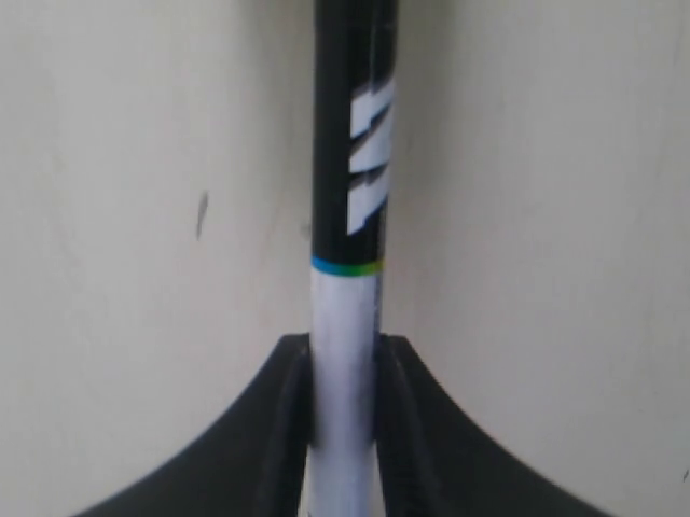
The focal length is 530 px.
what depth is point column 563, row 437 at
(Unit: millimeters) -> 163
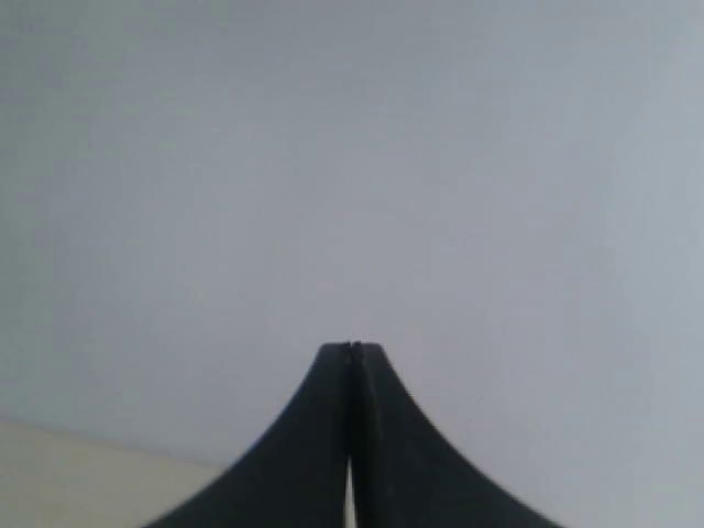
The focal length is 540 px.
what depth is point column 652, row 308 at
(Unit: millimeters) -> 585
